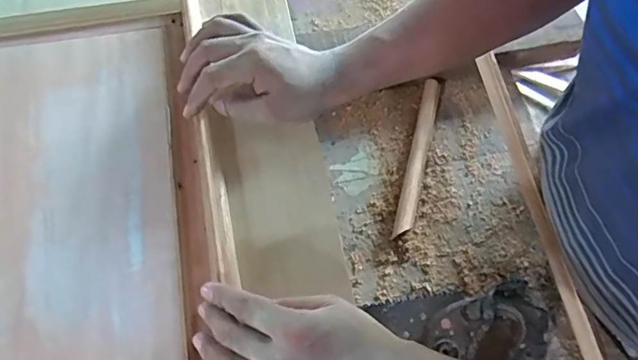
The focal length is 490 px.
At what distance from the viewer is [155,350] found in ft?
1.361

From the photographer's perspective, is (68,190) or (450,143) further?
(450,143)

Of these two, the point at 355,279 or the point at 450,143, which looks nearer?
the point at 355,279

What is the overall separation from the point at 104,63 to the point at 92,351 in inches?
12.21

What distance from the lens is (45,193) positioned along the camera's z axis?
0.461 metres

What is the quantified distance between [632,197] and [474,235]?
0.868ft

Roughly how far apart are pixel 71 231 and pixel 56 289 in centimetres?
5.3

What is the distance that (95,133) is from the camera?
504mm

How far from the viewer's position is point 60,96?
0.516 metres

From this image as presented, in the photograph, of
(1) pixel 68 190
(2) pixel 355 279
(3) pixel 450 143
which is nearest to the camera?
(1) pixel 68 190

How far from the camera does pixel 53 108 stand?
510 millimetres

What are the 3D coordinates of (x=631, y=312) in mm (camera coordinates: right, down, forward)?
(238, 100, 375)

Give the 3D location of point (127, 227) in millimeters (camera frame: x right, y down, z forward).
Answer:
(-181, 45, 466)

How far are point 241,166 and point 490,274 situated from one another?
30.3 cm

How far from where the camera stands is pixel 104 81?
1.731 ft

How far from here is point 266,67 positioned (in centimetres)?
45.1

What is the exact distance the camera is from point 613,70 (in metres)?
0.299

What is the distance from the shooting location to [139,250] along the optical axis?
459 mm

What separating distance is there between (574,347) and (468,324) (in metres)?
0.122

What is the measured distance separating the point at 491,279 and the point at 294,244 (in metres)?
0.242

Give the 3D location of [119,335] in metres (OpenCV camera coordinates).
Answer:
(-0.170, 0.132, 0.420)

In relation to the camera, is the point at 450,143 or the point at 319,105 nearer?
the point at 319,105

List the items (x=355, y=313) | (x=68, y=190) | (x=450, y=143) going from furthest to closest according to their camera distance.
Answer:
1. (x=450, y=143)
2. (x=68, y=190)
3. (x=355, y=313)
